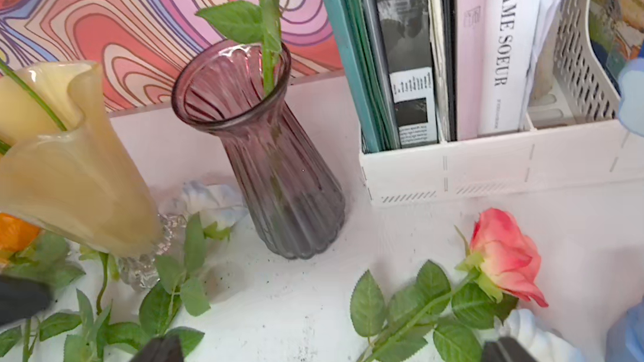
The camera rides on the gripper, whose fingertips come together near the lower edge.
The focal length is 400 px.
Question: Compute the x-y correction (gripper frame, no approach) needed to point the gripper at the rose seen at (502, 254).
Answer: 14.0 centimetres to the right, 15.4 centimetres down

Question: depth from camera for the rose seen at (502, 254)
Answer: 34.6 centimetres

